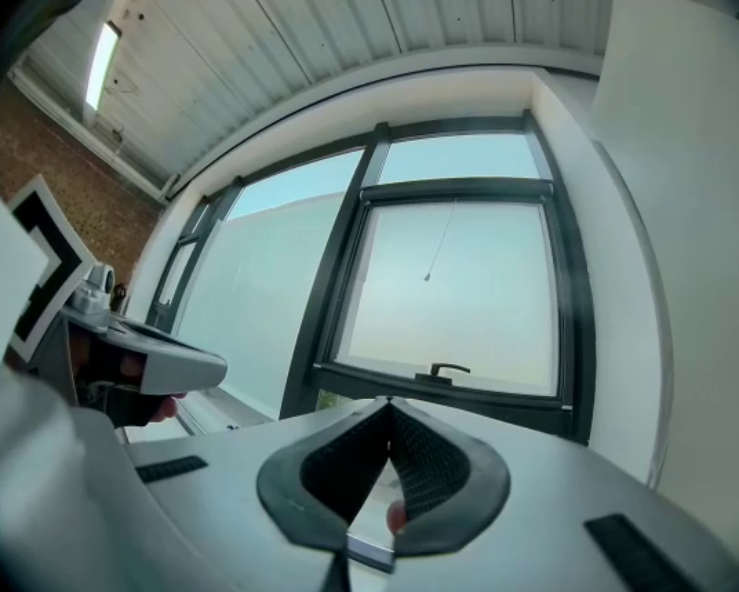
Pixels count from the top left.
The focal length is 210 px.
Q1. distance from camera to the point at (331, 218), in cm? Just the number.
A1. 109.0

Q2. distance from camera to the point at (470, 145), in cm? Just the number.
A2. 96.4

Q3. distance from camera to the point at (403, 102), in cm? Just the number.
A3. 100.6

